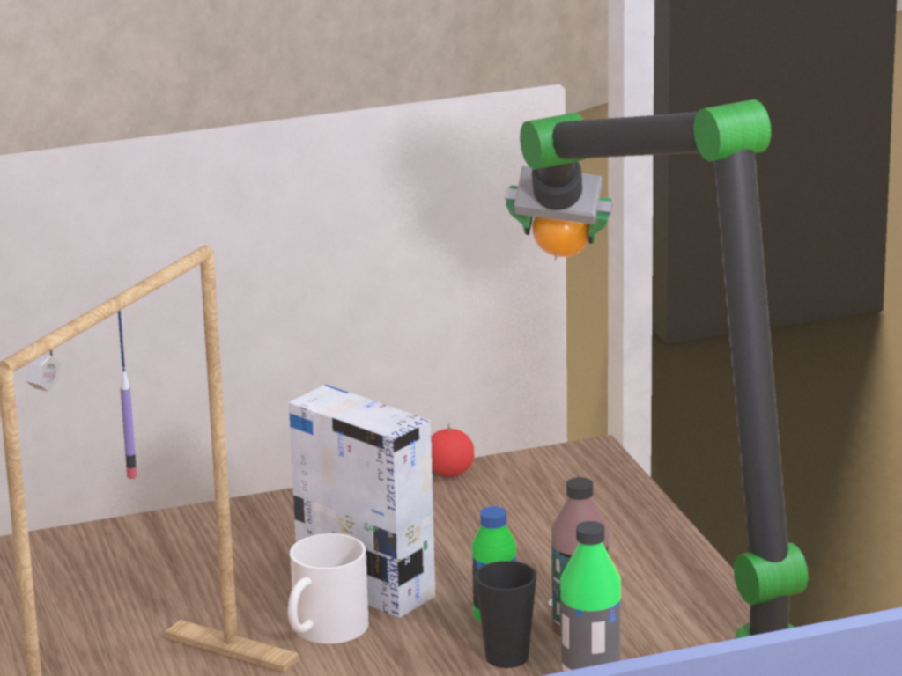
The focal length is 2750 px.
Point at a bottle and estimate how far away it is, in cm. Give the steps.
Position in the image: (590, 603)
Endpoints: (560, 596), (620, 596)
Apparent size = 620 - 560 = 60 px
Physical size ≈ 6.3 cm
Depth = focal length · physical size / apparent size = 2750 · 6.3 / 60 = 288.8 cm
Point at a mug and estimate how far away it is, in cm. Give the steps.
Position in the image: (329, 588)
Endpoints: (328, 533), (328, 642)
Apparent size = 642 - 533 = 109 px
Physical size ≈ 12.6 cm
Depth = focal length · physical size / apparent size = 2750 · 12.6 / 109 = 317.9 cm
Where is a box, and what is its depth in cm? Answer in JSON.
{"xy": [367, 488], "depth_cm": 308.0}
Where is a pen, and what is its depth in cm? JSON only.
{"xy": [128, 427], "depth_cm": 279.6}
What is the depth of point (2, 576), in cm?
323.0
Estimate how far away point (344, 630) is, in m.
3.066
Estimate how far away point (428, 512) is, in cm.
311.0
